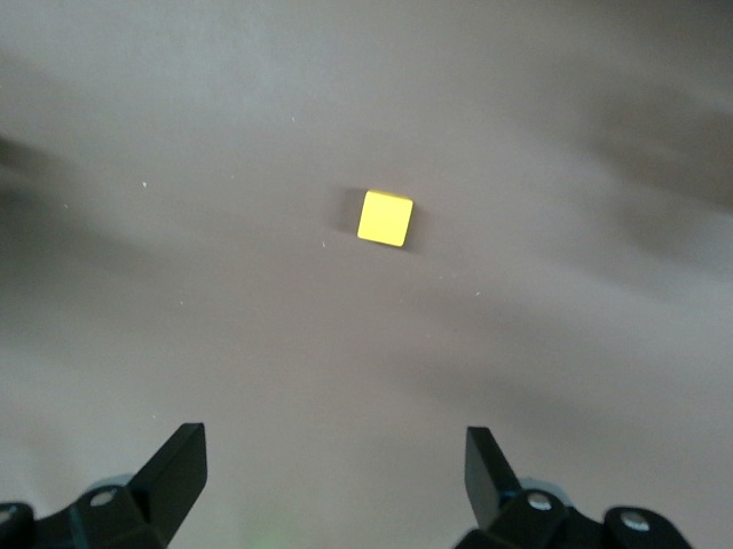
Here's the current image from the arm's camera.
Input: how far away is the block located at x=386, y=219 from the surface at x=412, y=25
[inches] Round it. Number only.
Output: 8
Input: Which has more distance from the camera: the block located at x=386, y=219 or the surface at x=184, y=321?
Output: surface at x=184, y=321
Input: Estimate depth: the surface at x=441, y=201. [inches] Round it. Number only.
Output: 20
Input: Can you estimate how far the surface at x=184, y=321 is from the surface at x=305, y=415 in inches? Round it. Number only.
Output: 8
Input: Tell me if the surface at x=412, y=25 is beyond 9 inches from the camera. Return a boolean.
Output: true
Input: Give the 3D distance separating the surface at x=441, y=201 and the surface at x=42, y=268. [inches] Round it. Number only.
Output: 20
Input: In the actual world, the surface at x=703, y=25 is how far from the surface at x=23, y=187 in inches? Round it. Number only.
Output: 31
